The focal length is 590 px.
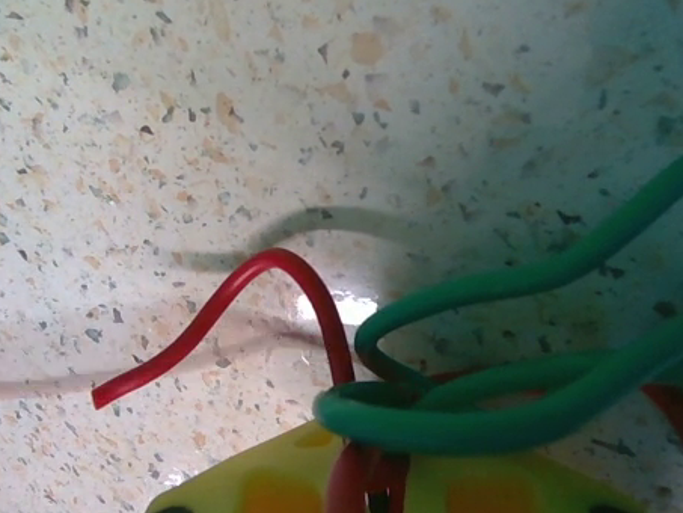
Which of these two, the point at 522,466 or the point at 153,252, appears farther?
the point at 153,252

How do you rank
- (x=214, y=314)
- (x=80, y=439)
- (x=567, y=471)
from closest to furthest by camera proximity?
(x=567, y=471)
(x=214, y=314)
(x=80, y=439)

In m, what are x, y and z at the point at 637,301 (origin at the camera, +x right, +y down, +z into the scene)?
(0.036, 0.005, 0.070)

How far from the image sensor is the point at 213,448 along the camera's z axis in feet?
0.395

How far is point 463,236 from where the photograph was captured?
0.077 metres

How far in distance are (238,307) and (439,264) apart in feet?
0.123

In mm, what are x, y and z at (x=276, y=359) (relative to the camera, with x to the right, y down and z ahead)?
(-11, 17, 102)

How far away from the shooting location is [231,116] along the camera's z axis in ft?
0.280

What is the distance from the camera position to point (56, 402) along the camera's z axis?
139 mm

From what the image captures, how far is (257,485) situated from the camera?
7.3cm

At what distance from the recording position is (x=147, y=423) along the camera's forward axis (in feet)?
0.415

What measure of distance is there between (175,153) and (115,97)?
13 millimetres

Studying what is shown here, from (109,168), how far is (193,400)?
46mm

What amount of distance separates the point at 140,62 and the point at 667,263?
77 mm

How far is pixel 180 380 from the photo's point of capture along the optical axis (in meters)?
0.116

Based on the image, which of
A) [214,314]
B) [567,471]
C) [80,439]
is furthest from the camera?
[80,439]

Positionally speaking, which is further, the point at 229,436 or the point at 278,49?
the point at 229,436

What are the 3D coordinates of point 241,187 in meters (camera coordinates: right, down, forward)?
(-0.015, -0.010, 0.090)

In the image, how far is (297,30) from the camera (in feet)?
0.246

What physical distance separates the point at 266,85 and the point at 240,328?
0.139 feet

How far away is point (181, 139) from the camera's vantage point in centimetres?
9.1

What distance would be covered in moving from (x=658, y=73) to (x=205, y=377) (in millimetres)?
89

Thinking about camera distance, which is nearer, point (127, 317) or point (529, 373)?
point (529, 373)
